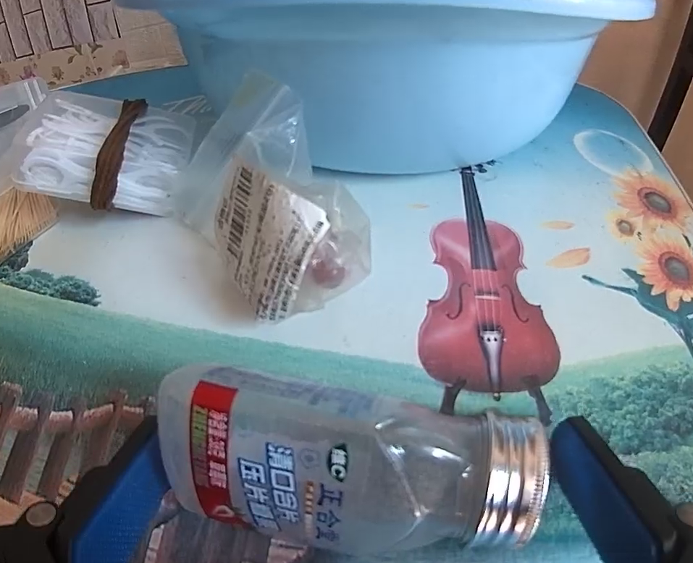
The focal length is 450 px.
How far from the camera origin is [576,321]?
13.6 centimetres

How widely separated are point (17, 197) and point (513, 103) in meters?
0.24

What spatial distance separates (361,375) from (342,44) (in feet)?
0.33

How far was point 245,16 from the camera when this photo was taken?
4.43 inches

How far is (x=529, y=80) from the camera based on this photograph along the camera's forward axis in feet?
0.46

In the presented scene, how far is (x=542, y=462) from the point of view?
85mm

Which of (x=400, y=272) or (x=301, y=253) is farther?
(x=400, y=272)

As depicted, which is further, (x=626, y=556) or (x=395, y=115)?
(x=395, y=115)

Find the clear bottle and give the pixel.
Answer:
(350,463)

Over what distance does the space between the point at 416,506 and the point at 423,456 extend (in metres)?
0.01

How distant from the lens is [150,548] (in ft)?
0.31

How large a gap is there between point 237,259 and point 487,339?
8.3 cm

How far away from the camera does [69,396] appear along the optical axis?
12.3cm

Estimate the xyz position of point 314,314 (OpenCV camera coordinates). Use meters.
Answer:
(-0.010, 0.011, 0.142)

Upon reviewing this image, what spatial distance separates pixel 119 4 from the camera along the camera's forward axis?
0.12 meters

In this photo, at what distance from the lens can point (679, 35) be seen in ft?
1.73

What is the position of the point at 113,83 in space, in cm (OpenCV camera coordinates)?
(-18.9, -15.9, 29.7)
